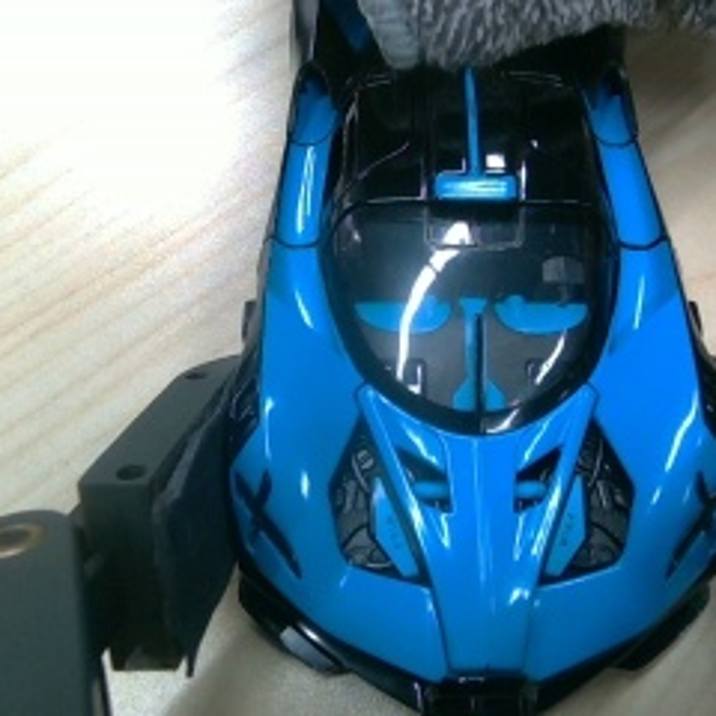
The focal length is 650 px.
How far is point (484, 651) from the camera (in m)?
0.069
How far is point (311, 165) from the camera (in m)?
0.091
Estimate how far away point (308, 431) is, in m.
0.075
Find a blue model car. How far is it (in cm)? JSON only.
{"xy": [481, 454], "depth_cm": 7.2}
